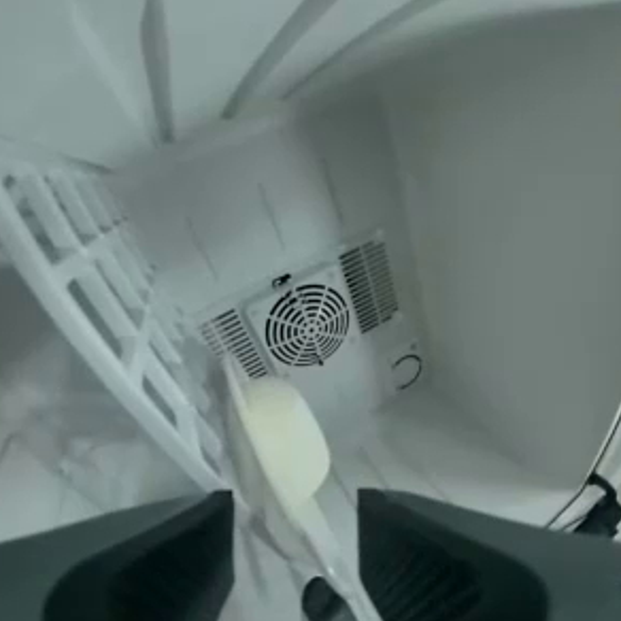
the round fan grille grasp width - 7.6 centimetres
the round fan grille camera distance - 28.2 centimetres
